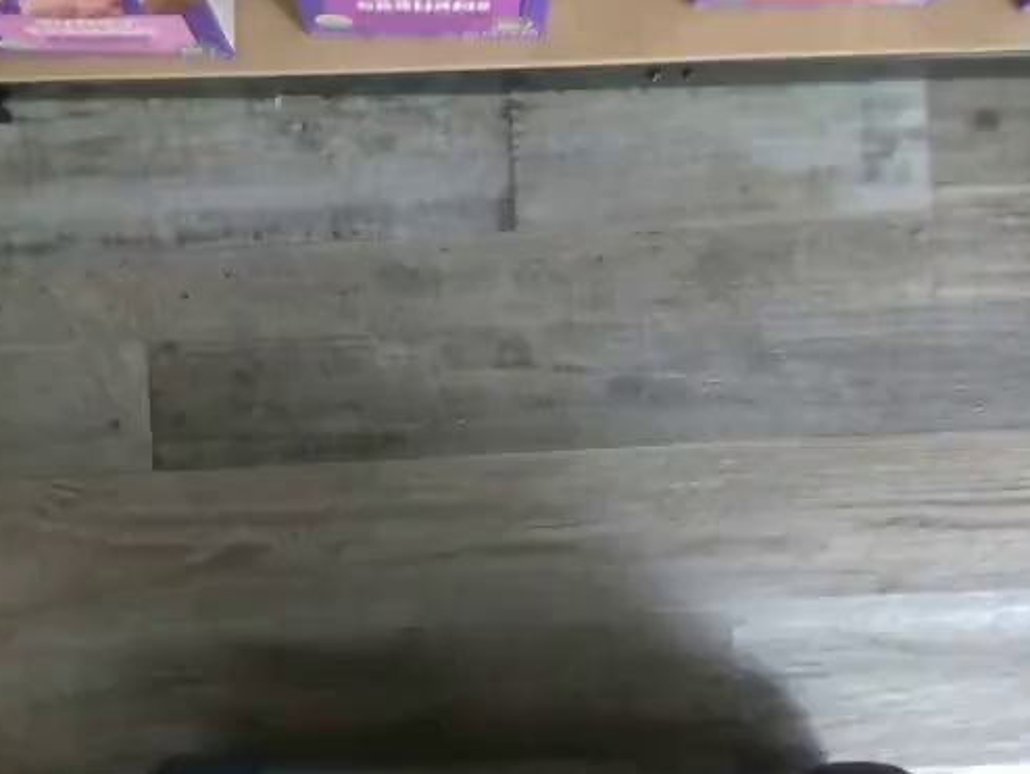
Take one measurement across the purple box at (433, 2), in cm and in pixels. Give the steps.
True size ≈ 13.5 cm
Endpoints: (299, 2), (549, 2)
Apparent size = 549 - 299 = 250 px
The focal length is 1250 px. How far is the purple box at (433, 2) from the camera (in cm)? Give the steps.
Distance from the camera = focal length * true size / apparent size = 1250 * 13.5 / 250 = 67.5 cm
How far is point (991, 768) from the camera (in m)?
0.800
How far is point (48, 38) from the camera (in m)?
0.692
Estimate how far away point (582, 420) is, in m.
0.802
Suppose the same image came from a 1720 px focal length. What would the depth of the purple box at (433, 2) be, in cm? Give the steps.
Distance from the camera = focal length * true size / apparent size = 1720 * 13.5 / 250 = 92.9 cm
